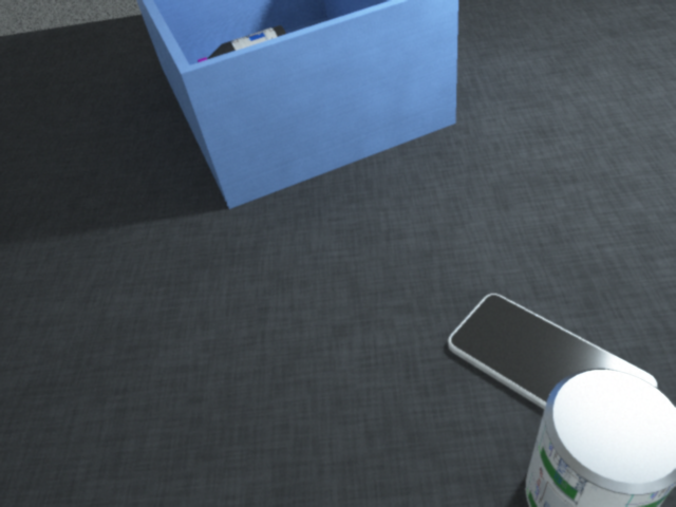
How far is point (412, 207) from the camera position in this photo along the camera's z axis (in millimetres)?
613

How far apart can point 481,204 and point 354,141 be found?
16.6 centimetres

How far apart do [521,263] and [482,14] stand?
0.539 meters

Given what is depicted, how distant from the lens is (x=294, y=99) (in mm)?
596

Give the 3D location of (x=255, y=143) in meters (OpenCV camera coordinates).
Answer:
(-0.089, -0.119, 0.610)

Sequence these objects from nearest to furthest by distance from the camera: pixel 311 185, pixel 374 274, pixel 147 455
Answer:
pixel 147 455, pixel 374 274, pixel 311 185

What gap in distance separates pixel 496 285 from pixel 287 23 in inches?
24.96

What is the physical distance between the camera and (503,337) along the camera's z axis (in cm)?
47.5

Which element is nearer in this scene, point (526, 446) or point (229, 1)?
point (526, 446)

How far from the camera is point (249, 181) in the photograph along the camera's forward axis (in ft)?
2.095

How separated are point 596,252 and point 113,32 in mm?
930

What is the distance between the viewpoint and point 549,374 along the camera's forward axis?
446 mm

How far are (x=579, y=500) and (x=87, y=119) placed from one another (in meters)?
0.799

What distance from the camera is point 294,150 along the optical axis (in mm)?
637

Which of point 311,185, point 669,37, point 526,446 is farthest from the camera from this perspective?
point 669,37

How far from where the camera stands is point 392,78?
62.9 cm

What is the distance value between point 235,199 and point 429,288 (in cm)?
25.1

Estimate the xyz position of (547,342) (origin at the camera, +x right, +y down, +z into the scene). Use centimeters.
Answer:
(17.2, 7.3, 46.6)

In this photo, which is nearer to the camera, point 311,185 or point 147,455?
point 147,455

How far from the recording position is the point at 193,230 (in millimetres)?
633

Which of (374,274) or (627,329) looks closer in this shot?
(627,329)

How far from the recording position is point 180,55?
21.94 inches

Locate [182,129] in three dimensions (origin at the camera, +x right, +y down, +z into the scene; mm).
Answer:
(-215, -172, 784)
